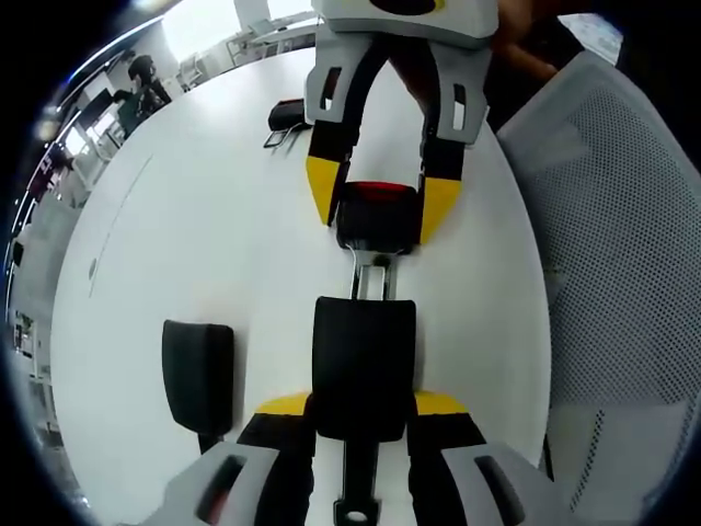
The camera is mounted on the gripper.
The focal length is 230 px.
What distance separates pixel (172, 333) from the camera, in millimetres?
Depth: 110 millimetres.
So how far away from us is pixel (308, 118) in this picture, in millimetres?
Pixel (308, 118) sits about 106 millimetres away.
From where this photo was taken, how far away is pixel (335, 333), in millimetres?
Approximately 103 millimetres.
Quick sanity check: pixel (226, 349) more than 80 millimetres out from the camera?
Yes.
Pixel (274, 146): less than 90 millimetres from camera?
No.
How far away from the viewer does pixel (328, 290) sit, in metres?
Somewhere near 0.145 metres.
